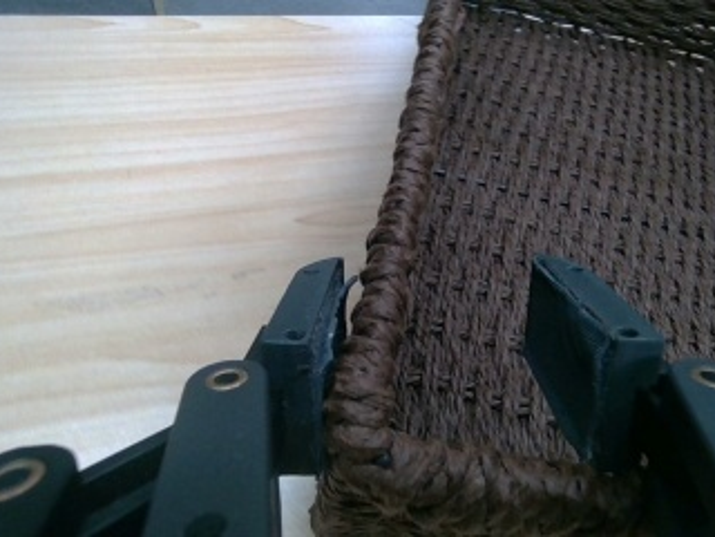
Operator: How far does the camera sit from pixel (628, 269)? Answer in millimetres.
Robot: 239
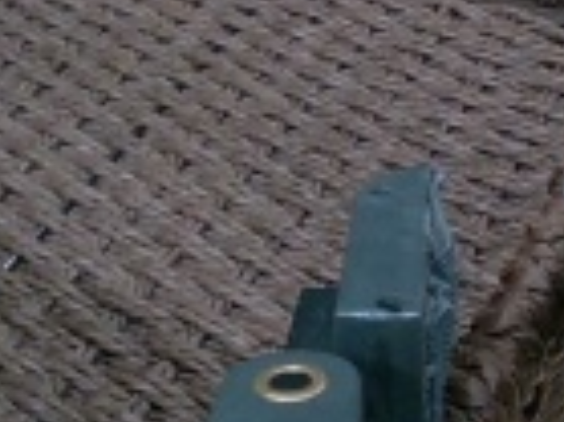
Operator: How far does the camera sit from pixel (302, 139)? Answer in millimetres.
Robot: 285
